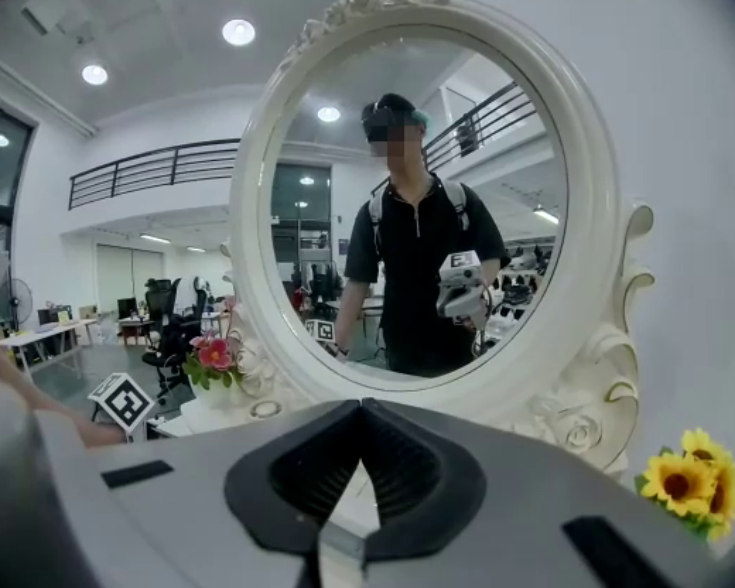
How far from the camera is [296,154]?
3594 millimetres

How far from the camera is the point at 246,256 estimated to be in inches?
13.29

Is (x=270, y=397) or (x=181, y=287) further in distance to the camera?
(x=181, y=287)

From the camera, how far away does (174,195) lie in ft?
9.11

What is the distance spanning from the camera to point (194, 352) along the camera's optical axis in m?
0.31

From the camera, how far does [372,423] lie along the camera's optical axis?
0.303 feet

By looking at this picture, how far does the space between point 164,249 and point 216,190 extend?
2.52 metres

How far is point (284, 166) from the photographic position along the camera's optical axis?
361.3cm

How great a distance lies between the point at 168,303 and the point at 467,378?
8.948 ft

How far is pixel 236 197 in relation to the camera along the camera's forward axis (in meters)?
0.34

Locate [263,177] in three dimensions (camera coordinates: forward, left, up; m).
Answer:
(0.351, 0.195, 0.222)

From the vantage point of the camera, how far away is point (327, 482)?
7.3cm

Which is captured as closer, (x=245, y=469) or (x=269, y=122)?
(x=245, y=469)

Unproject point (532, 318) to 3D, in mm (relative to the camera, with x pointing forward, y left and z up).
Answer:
(184, -164, -24)

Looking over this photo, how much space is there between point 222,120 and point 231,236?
4.72 metres

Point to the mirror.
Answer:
[397,175]

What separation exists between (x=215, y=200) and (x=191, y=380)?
3.91 m

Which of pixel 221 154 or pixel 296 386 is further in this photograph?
pixel 221 154
